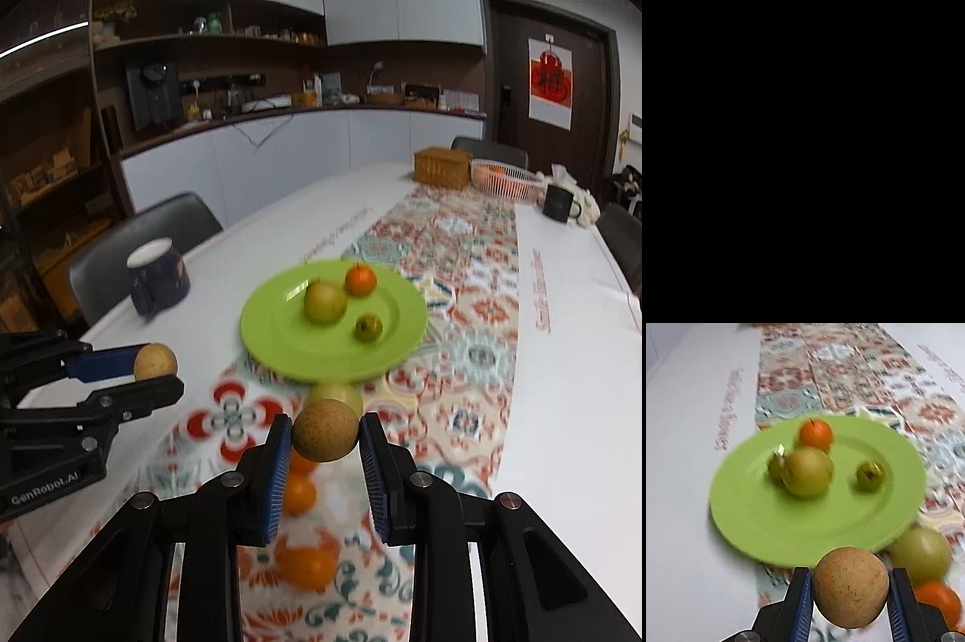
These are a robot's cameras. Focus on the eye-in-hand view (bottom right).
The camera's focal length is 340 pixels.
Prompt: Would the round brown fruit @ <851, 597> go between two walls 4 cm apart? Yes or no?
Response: yes

